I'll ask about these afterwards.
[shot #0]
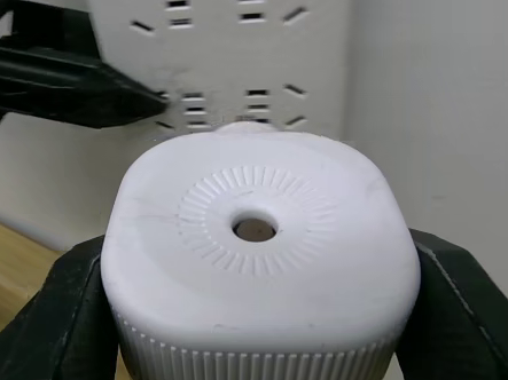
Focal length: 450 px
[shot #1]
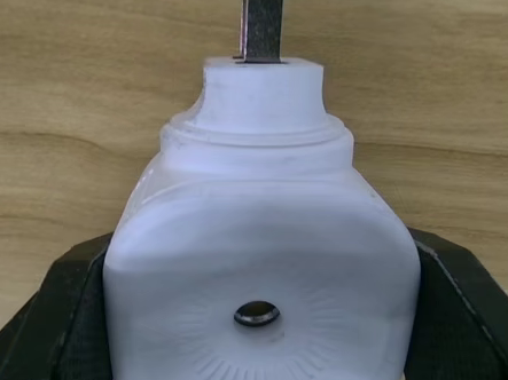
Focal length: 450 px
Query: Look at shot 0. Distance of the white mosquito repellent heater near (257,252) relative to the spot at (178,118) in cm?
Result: 12.9
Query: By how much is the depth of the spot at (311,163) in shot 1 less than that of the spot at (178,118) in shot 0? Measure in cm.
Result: 12.2
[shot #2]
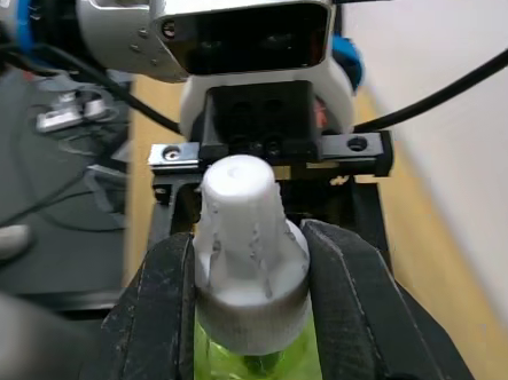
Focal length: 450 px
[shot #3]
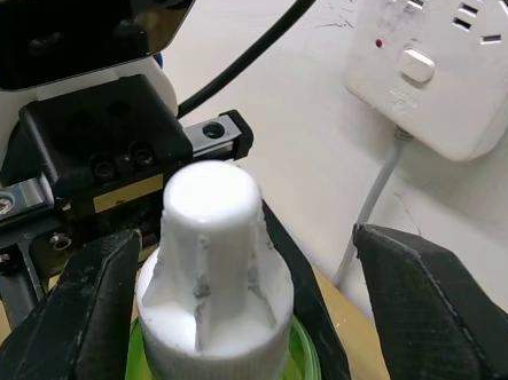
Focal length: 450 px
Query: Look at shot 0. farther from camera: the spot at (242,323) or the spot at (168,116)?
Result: spot at (168,116)
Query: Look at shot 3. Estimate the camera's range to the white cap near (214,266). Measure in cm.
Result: 7.2
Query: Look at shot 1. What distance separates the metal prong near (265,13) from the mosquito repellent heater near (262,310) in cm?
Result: 5.3
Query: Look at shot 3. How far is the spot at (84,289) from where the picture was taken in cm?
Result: 7.3
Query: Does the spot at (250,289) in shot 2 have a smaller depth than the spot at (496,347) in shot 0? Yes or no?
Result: no
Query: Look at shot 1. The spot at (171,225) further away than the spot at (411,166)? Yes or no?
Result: no
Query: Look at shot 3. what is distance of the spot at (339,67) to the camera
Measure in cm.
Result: 30.5
